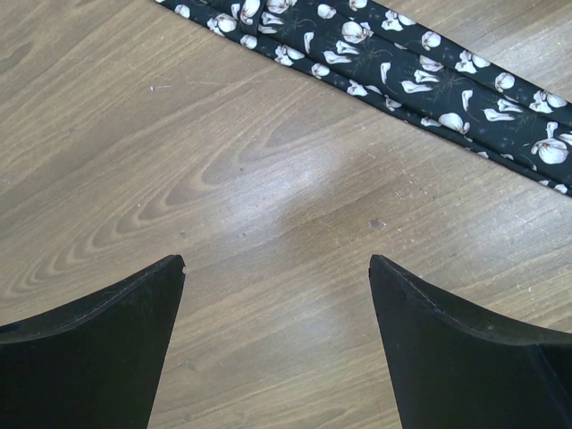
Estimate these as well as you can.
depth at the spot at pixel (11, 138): 11.5 inches
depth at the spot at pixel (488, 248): 9.7 inches
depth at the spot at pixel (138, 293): 4.2 inches
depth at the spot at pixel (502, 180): 9.4 inches
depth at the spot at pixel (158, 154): 10.8 inches
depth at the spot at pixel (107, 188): 11.2 inches
